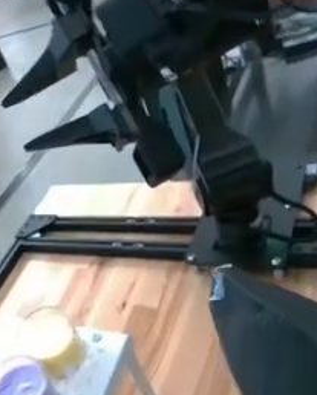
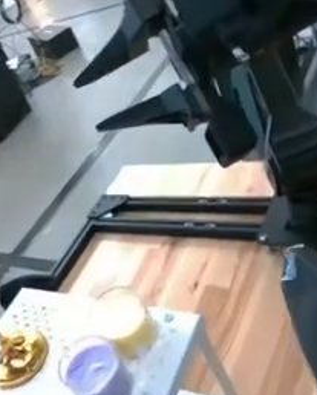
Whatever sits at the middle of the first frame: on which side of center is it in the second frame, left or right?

right

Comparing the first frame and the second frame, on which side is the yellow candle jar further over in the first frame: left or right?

left

